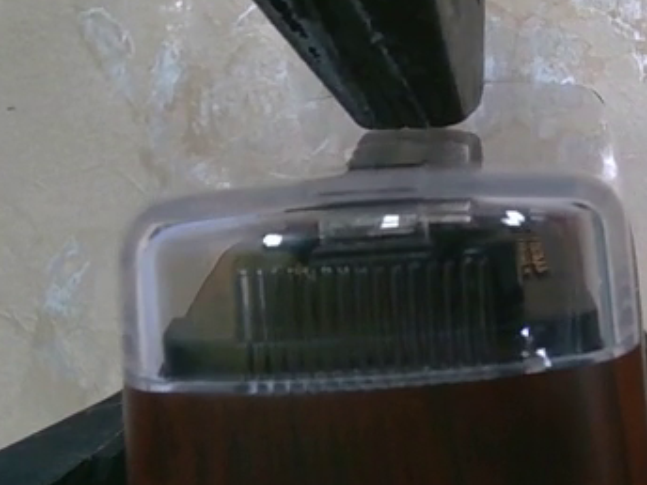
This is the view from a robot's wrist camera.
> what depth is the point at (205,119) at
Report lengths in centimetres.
26.9
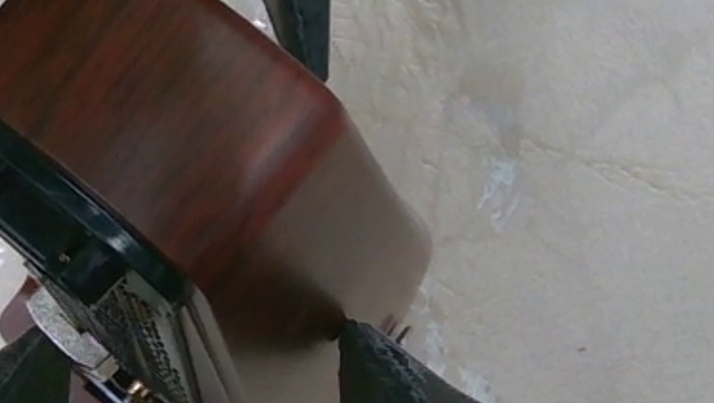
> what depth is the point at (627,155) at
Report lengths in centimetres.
29.5
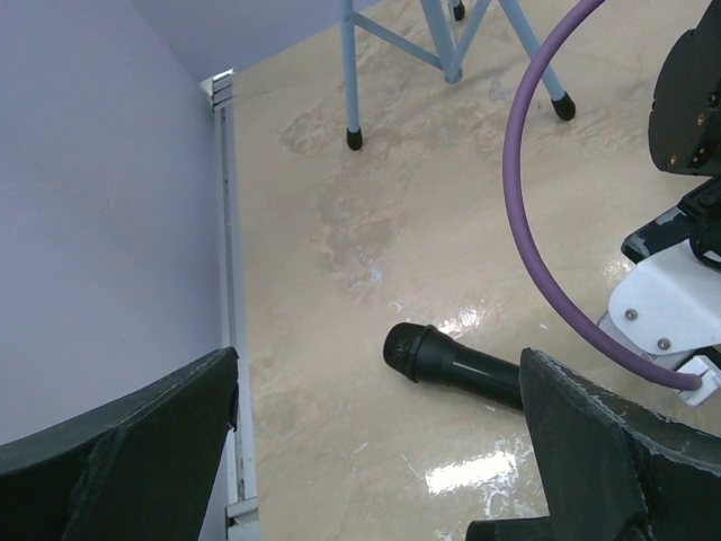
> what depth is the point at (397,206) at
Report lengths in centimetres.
52.3
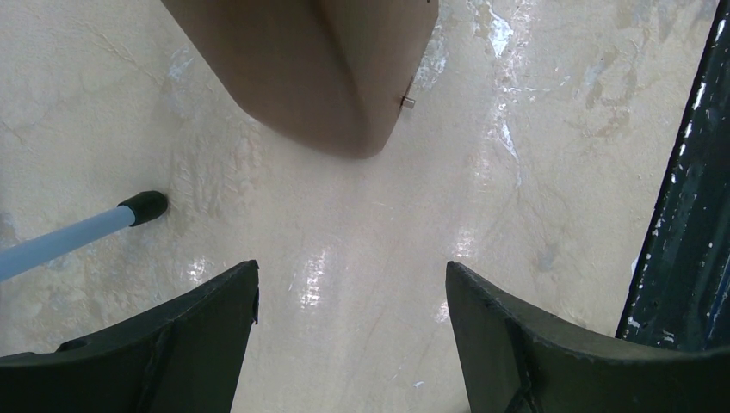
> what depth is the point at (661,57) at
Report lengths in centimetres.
24.9
